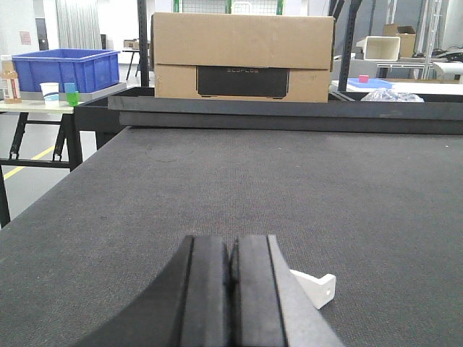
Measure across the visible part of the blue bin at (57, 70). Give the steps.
Real size ~ 43.7 cm
Endpoints: (17, 70), (118, 70)
Apparent size = 118 - 17 = 101 px
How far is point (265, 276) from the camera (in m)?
0.089
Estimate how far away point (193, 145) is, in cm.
81.7
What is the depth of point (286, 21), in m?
0.917
